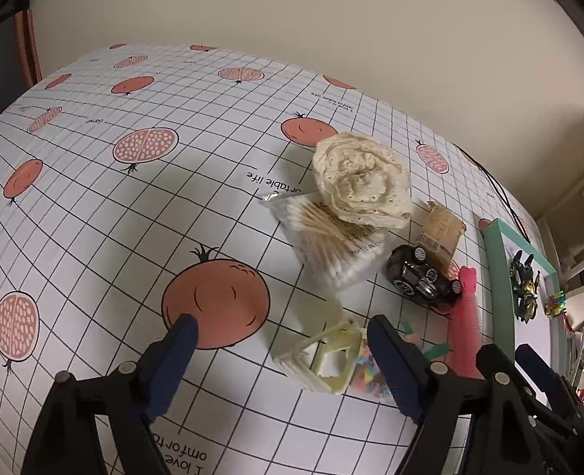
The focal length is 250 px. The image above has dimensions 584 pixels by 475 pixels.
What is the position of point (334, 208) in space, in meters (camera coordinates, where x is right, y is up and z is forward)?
(0.027, 0.019, 0.157)

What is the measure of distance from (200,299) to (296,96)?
0.977ft

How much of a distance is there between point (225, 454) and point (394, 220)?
18.1 cm

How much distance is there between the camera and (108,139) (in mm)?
201

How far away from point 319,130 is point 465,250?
0.220 metres

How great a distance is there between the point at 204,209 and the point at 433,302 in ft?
0.650

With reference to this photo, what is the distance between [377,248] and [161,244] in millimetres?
151

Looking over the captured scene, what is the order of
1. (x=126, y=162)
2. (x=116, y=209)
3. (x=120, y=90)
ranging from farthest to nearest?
(x=120, y=90) > (x=126, y=162) > (x=116, y=209)

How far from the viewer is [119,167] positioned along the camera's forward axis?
7.31 inches

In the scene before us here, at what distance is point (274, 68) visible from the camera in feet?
1.177

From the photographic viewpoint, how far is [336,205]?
0.155 metres

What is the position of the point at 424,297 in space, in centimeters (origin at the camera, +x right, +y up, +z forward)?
(10.1, -4.4, 16.6)

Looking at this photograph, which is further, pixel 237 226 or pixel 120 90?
pixel 120 90

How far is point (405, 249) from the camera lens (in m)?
0.171

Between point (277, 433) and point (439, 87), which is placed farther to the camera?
point (439, 87)

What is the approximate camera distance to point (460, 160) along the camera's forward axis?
0.354 m

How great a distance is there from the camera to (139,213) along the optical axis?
167mm

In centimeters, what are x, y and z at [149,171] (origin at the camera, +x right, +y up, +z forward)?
(-12.7, 6.1, 19.1)

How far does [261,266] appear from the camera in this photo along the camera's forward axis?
0.170 m

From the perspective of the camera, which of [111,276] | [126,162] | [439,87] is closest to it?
[111,276]

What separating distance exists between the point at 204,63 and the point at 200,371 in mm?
444

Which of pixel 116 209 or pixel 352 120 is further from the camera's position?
pixel 352 120

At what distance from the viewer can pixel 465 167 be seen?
34.9 cm
